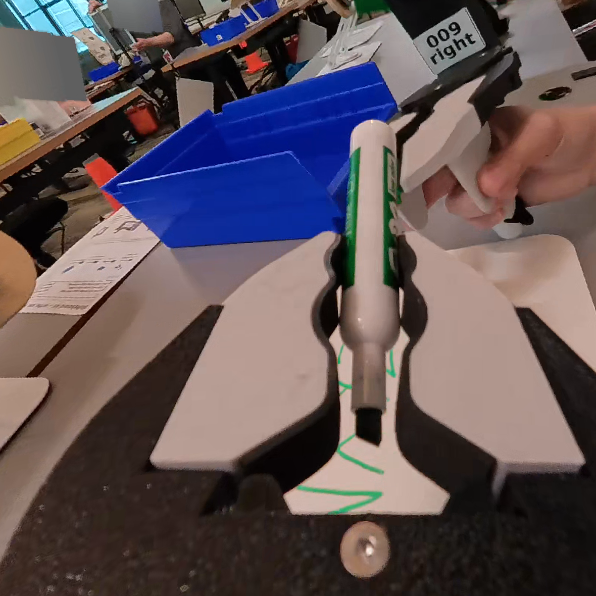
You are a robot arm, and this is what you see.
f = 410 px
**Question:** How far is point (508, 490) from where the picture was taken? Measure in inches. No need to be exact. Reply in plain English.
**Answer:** The camera is 2 in from point (508, 490).

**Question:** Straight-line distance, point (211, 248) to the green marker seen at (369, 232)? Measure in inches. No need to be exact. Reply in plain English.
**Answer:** That's roughly 16 in.

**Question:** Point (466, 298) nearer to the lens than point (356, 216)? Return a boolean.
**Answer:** true

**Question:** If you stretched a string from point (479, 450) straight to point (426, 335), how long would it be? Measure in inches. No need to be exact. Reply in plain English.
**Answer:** Close to 1 in.

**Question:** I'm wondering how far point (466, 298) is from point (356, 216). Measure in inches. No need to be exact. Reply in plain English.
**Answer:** Estimated: 2 in.

